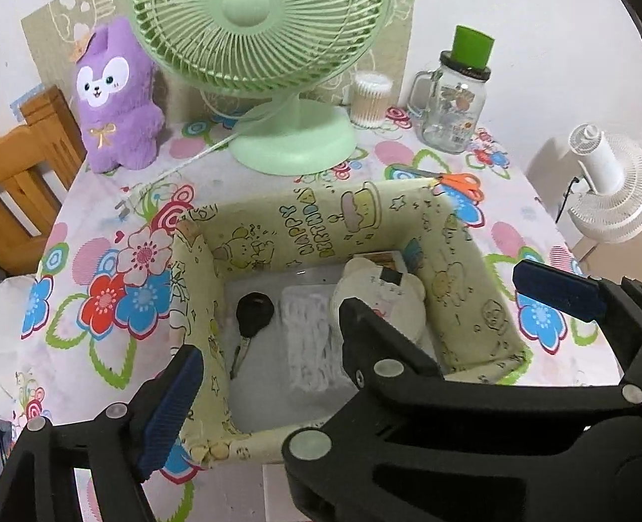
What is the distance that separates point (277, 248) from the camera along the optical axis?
0.772ft

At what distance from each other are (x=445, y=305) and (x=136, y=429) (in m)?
0.216

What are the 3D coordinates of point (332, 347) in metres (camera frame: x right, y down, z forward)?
(0.009, 0.064, 0.222)

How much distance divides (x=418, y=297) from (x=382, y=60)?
0.391 metres

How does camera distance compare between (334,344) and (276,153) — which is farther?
(276,153)

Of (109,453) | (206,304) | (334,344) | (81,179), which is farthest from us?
(81,179)

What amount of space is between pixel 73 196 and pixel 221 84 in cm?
29.9

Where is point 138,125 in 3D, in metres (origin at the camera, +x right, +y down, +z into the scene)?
(-0.234, -0.179, 0.320)

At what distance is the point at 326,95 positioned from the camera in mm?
454

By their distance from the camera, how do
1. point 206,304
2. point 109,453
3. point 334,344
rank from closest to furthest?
1. point 109,453
2. point 206,304
3. point 334,344

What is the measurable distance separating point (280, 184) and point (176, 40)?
0.203 metres

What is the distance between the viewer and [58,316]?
0.237m

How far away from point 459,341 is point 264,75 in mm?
262

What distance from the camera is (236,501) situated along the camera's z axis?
0.562ft

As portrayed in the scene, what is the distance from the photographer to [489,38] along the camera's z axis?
26.6 cm

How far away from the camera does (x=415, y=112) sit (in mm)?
426

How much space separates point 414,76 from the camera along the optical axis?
43.5cm

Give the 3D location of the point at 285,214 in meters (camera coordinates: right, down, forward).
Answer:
(-0.025, -0.033, 0.211)

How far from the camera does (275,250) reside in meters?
0.238

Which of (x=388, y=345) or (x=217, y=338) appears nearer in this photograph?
(x=388, y=345)

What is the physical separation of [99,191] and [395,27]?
1.633 feet

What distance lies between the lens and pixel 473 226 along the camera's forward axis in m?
0.330

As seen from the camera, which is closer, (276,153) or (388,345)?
(388,345)
